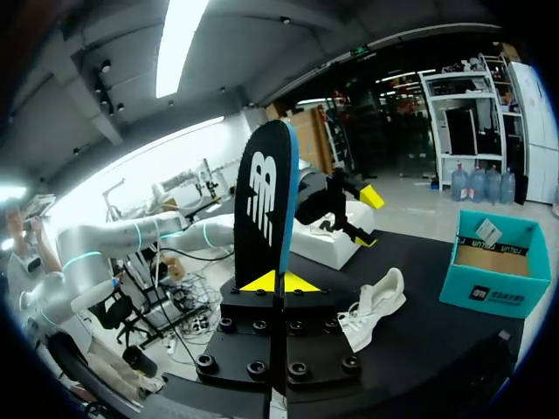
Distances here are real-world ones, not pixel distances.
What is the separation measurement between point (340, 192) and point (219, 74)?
14.639ft

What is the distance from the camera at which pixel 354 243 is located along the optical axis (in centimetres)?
70.2

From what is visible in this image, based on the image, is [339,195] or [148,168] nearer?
[339,195]

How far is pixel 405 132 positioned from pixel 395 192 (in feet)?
5.026

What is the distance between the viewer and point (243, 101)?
4821mm

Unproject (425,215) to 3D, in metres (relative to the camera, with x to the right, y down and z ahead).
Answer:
(1.844, 0.120, 1.820)

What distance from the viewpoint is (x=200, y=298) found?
174.2cm

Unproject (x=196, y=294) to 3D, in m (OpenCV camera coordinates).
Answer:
(-1.007, 1.058, 1.854)

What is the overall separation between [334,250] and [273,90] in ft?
15.559

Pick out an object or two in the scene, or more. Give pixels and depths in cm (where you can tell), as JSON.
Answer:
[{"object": "white laced shoe", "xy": [371, 310], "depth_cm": 34.9}, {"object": "teal shoebox", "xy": [493, 261]}, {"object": "white box", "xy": [336, 244], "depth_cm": 62.1}]

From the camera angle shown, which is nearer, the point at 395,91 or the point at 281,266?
the point at 281,266

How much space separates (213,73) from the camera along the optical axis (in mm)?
3129

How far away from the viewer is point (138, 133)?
3.367m

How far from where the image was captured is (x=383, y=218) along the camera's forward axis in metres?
2.173

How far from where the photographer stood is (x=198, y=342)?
1.228 m

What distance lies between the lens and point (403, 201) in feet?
7.610

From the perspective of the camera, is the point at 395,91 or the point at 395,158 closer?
the point at 395,91

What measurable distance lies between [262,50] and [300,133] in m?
2.035
